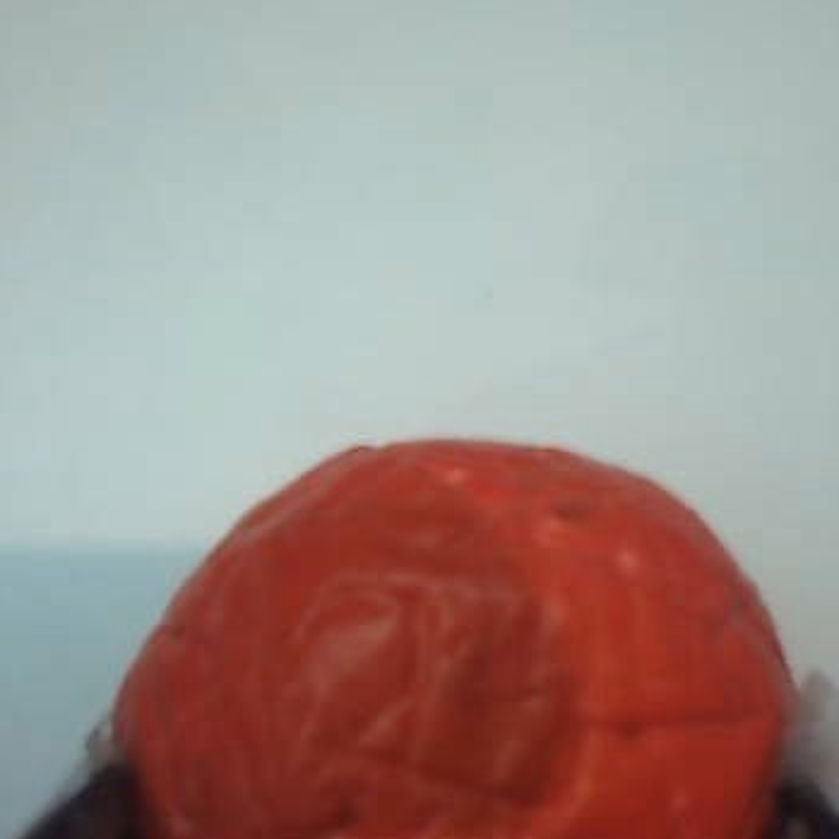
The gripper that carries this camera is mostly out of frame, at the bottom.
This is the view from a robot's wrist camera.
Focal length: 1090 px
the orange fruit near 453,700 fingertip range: 2.0 cm
